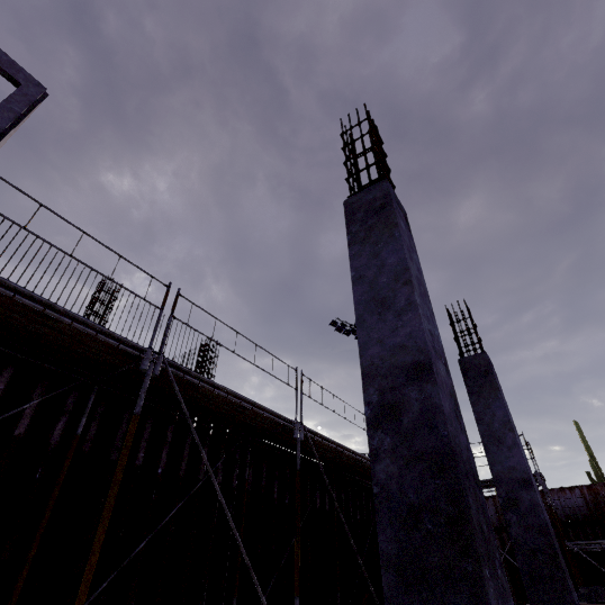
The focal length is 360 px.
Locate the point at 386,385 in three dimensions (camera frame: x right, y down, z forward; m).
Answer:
(0.67, 0.66, 2.88)

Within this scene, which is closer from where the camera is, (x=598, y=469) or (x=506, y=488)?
(x=506, y=488)

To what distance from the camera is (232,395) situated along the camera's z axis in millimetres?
7223

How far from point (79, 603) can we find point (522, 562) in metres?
6.03

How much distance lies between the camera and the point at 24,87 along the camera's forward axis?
13.0 meters

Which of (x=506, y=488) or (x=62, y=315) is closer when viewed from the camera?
(x=62, y=315)

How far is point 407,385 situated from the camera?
2.77m

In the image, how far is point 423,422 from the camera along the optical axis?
2.56 metres

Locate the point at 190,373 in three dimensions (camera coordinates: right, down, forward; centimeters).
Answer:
(-192, 123, 635)

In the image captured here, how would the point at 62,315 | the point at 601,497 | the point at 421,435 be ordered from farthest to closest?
the point at 601,497 → the point at 62,315 → the point at 421,435

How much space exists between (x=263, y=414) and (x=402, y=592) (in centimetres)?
560

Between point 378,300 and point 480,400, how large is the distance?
5052mm

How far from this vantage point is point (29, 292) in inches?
182

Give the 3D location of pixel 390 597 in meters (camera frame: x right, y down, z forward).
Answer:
(0.53, 1.74, 2.17)

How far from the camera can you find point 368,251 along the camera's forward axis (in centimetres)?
378

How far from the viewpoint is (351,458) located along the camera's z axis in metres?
10.8

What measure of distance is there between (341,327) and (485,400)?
15.0 m

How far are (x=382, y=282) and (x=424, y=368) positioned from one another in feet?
3.24

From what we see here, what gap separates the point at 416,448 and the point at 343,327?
20.5 m

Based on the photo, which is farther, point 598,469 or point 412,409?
point 598,469

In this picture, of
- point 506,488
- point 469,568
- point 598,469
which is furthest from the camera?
point 598,469

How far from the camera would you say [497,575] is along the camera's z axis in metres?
2.19

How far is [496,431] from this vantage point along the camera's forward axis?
6.65 metres
